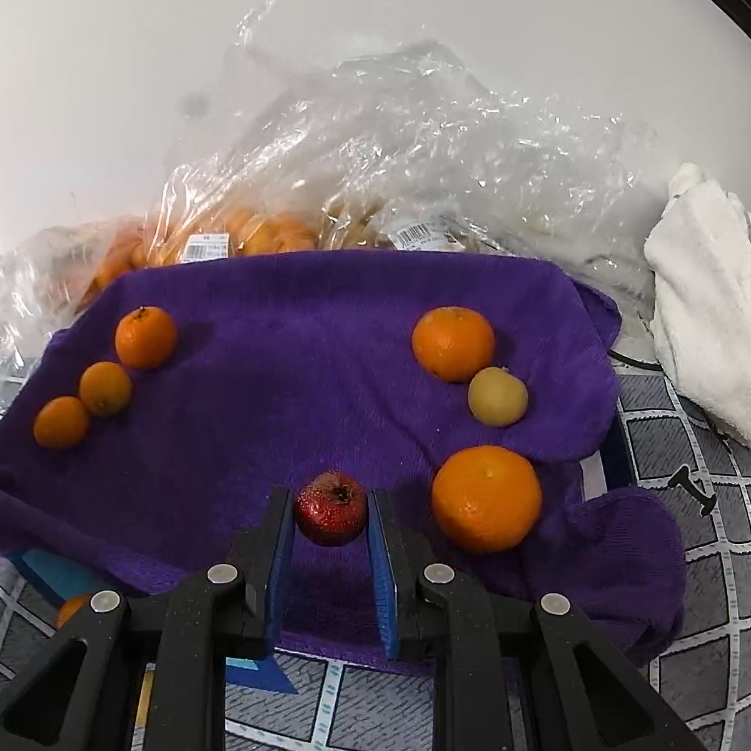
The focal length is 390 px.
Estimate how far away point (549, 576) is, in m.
0.11
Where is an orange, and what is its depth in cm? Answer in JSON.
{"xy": [453, 339], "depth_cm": 17.3}
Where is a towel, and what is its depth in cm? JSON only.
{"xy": [292, 376], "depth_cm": 20.8}
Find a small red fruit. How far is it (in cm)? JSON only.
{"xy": [331, 506], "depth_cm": 10.9}
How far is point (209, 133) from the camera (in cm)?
28.2
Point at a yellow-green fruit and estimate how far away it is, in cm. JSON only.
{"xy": [498, 398], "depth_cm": 15.4}
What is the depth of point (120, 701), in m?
0.05
